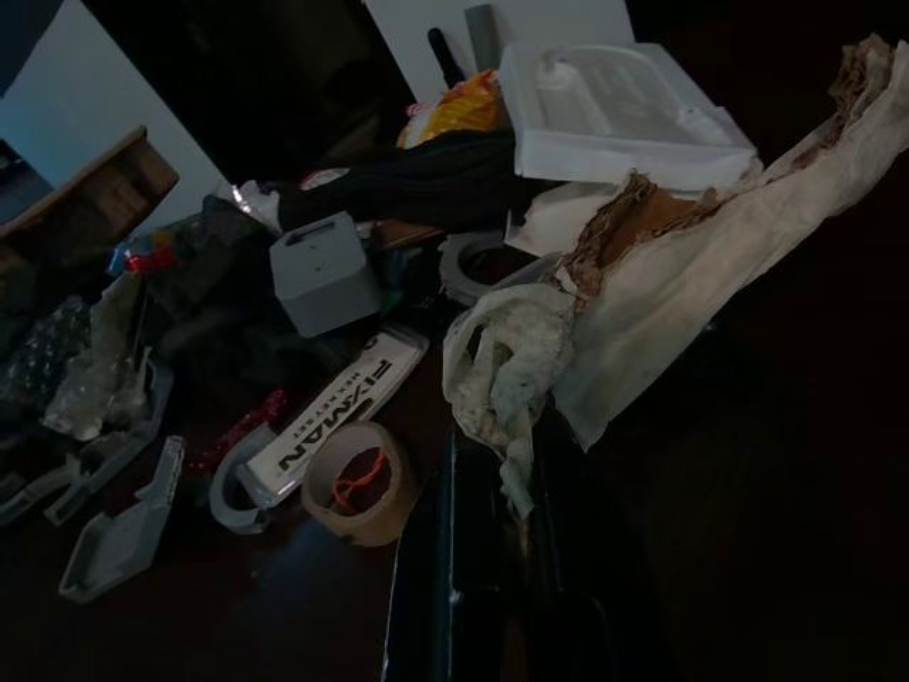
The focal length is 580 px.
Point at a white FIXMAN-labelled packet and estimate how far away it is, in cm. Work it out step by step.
Pixel: (371, 380)
Opposite edges: (250, 494), (415, 335)
Apparent span = √((415 - 250)² + (494 - 335)²) = 229 px
True span ≈ 11.1 cm
Distance = focal length · true span / apparent span = 580 · 11.1 / 229 = 28.1 cm
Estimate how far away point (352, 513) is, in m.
0.236
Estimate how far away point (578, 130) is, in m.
0.262
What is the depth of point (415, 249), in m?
0.349
